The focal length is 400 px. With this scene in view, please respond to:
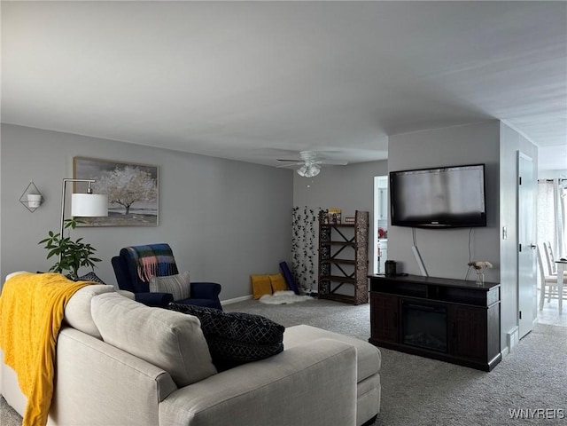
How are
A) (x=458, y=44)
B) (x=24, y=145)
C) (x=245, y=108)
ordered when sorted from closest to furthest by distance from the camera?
1. (x=458, y=44)
2. (x=245, y=108)
3. (x=24, y=145)

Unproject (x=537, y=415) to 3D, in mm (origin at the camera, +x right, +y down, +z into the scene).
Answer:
(1797, 1434, 2855)

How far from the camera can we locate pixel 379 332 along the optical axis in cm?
444

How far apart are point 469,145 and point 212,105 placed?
263 centimetres

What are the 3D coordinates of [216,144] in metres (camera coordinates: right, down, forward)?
(-0.89, -0.92, 5.39)

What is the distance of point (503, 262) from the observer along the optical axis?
4.07 metres

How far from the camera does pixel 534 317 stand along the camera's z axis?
5.44 meters

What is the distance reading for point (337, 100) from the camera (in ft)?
11.3

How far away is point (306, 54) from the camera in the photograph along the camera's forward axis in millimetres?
2463

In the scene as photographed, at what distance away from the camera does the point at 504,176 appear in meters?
4.09

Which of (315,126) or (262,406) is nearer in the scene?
(262,406)

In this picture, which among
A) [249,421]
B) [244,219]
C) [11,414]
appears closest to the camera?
[249,421]

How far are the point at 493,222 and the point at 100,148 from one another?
4.54m

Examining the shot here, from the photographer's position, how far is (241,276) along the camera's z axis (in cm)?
682

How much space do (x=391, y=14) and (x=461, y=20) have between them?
0.37 m

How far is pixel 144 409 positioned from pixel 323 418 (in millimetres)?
869

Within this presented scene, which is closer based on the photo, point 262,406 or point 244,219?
point 262,406

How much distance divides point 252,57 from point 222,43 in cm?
25

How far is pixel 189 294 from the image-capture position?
187 inches

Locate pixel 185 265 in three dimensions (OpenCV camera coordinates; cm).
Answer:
(-144, 78, 594)

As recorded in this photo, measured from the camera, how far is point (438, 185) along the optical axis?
4.29 metres

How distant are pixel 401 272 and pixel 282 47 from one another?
124 inches

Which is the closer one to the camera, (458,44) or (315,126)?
(458,44)
